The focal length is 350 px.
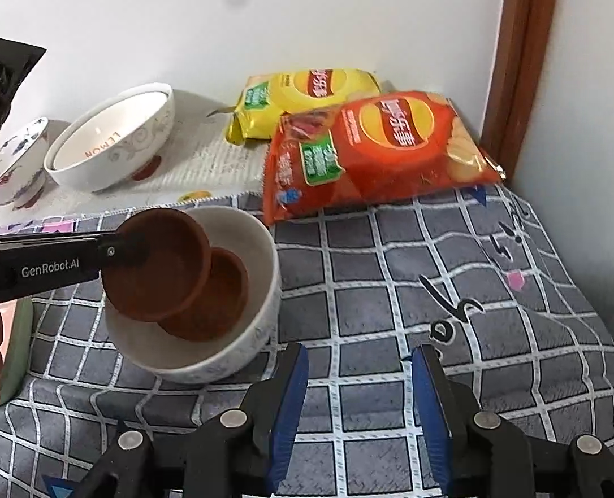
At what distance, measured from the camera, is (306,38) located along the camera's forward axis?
15.98 inches

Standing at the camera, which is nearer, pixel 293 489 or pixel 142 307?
pixel 293 489

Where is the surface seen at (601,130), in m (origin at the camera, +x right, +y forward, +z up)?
(0.301, 0.252, 0.133)

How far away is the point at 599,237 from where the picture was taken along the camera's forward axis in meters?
0.28

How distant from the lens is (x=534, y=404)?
16.7 centimetres

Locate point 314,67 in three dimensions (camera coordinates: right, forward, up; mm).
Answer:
(3, 437, 251)

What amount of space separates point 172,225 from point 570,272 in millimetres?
433

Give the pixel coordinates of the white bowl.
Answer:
[263,298]

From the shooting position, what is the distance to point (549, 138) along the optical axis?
358 mm

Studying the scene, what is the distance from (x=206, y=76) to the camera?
1.457ft

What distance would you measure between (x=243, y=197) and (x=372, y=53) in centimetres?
28.1

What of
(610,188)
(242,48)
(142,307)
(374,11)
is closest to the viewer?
(142,307)

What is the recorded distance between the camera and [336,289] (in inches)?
9.57

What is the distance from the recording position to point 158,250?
0.21 meters

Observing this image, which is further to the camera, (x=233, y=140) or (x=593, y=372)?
(x=233, y=140)

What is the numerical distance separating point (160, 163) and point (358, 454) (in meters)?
0.39

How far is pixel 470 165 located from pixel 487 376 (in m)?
0.17

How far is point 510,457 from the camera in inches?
2.16
